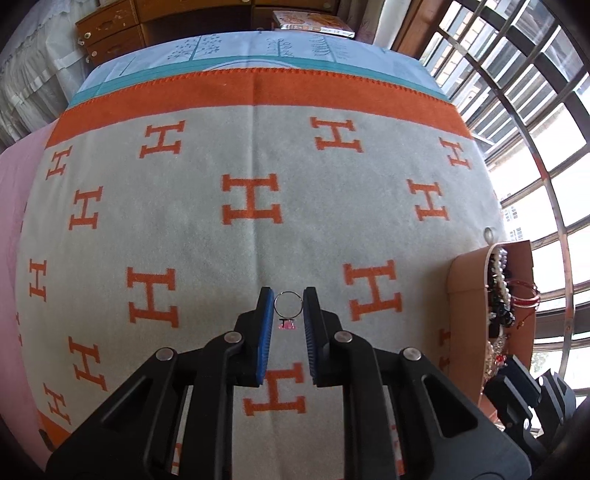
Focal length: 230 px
Distance of the surface at [440, 178] from the lens in centimeters?
20.9 cm

Distance of the surface at [368, 173] from the lens in centimeters?
19.6 cm

camera to the surface at [162, 184] longer than camera to the surface at [240, 104]? Reply YES or NO.
NO

I need the actual distance from the surface at [240, 104] to the surface at [431, 262], not the on-screen one. Use centimeters.
24.3 cm

Estimate the true distance between the surface at [280, 101] and the surface at [440, 178]. Use centimeters.
19.5 cm

Can you tell if the surface at [280, 101] is closer to the camera than the surface at [254, 171]? Reply YES or NO.
NO

